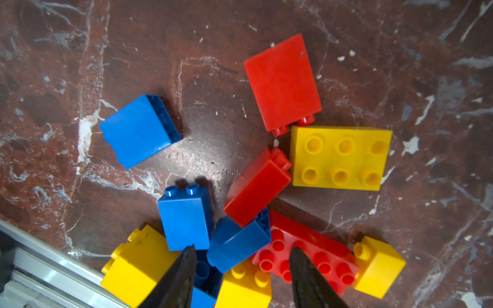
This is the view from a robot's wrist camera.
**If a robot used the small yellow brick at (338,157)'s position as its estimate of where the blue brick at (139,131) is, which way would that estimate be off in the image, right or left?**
right

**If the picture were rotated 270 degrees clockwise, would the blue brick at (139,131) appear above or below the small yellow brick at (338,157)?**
below

